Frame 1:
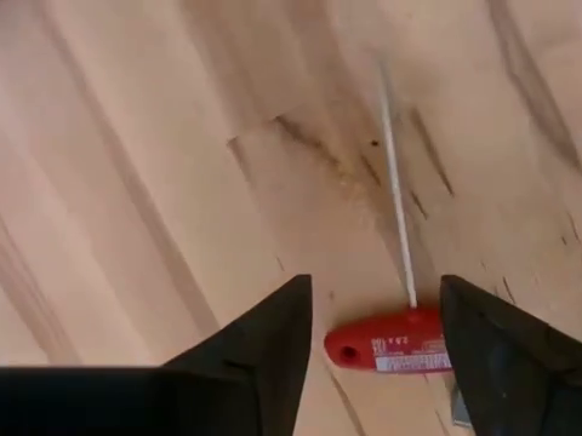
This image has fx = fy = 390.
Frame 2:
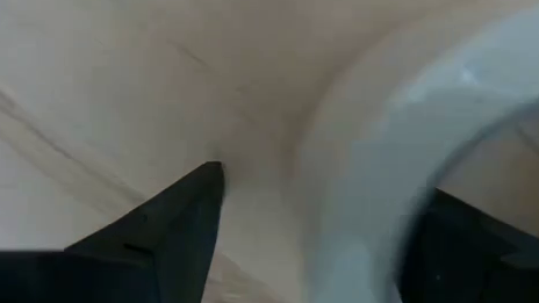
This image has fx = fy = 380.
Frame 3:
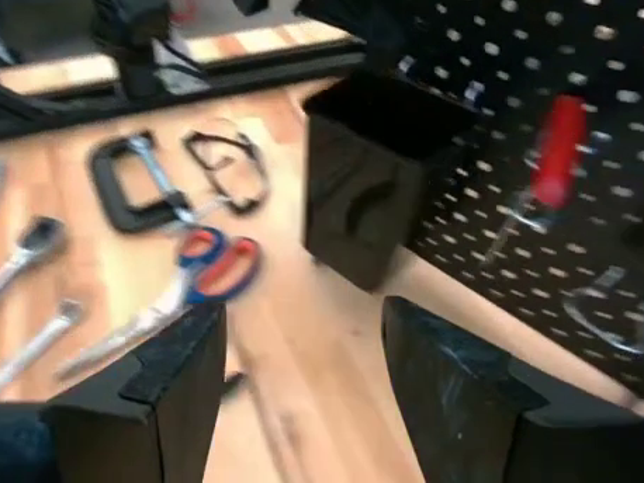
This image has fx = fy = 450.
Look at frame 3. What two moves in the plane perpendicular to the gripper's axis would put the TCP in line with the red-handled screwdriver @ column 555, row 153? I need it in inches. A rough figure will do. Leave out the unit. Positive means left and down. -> [-7, 0]
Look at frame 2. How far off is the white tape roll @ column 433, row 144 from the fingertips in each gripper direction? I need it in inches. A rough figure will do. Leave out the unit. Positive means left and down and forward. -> [-1, -1, -1]
